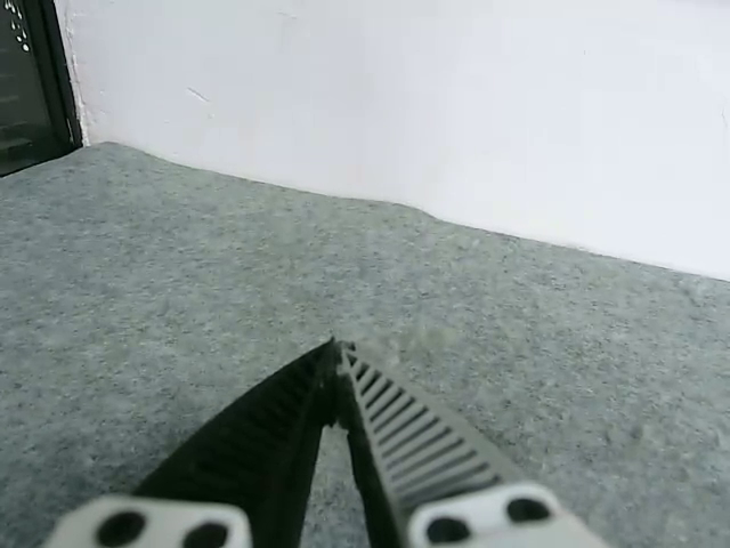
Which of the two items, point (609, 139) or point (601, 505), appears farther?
point (609, 139)

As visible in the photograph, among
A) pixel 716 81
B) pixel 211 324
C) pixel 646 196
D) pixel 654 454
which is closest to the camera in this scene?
pixel 654 454

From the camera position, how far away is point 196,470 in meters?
0.087

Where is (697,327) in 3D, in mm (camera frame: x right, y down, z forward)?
(229, 36, 355)

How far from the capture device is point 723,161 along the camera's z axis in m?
0.375

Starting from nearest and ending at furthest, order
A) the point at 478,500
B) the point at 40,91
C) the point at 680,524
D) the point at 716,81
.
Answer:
the point at 478,500 < the point at 680,524 < the point at 716,81 < the point at 40,91

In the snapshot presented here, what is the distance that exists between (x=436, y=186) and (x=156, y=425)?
0.298 m

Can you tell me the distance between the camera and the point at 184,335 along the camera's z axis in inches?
11.85

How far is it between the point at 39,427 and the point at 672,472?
0.991 ft

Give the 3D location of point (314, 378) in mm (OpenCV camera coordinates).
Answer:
(-11, 24, 119)

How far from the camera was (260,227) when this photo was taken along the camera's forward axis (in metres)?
0.416

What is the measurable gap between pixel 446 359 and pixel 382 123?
0.221 meters

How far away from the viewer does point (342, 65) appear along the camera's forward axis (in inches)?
16.44

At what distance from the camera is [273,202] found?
0.454 meters

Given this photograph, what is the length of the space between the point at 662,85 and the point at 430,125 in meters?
0.166

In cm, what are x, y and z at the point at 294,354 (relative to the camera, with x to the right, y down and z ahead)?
(-3.9, 4.6, 29.4)

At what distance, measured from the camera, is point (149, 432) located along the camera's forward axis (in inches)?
9.57

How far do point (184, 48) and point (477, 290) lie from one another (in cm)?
32.4

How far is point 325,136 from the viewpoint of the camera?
45.3 centimetres

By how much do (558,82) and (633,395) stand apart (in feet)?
0.745

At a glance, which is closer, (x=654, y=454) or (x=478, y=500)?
(x=478, y=500)

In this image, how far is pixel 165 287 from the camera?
1.109ft

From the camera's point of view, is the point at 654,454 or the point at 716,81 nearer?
the point at 654,454
